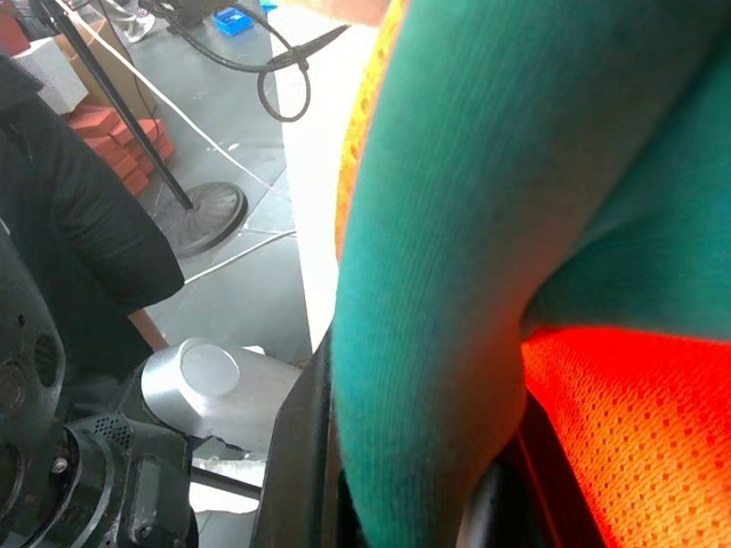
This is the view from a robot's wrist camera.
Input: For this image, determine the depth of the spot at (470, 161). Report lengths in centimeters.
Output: Around 5 cm.
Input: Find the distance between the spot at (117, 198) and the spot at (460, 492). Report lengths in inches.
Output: It comes to 28 in.
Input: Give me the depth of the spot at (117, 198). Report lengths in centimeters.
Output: Somewhere near 66 cm.
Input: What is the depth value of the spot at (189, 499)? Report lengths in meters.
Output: Approximately 0.28 m.
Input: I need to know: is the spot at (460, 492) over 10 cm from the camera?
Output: No
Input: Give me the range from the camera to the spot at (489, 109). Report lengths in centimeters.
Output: That's 5 cm.
